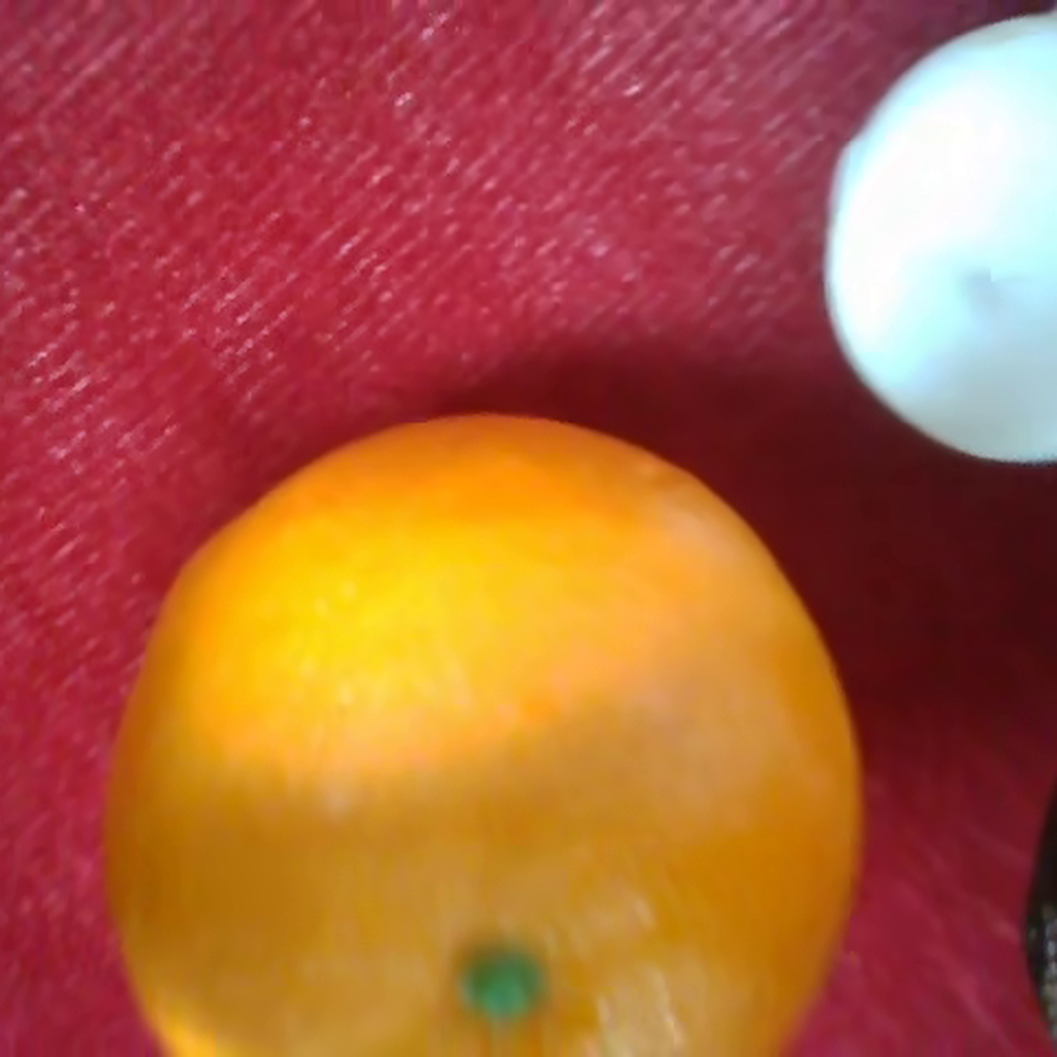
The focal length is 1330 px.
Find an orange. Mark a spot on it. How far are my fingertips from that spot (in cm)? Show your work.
Where the fingertips would meet: pixel (476, 862), depth ≈ 12.4 cm
Orange: pixel (487, 760), depth ≈ 10.8 cm
Ahead = object depth - fingertip depth = 10.8 - 12.4 = -1.6 cm
Right of the fingertips ≈ 0.0 cm
Down from the fingertips ≈ -1.2 cm
Straight-line distance = sqrt(ahead^2 + right^2 + down^2) = sqrt((-1.6)^2 + 0.0^2 + (-1.2)^2) = 2.0 cm
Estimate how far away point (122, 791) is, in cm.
12.4
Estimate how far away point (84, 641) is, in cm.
17.3
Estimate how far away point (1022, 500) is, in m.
0.18
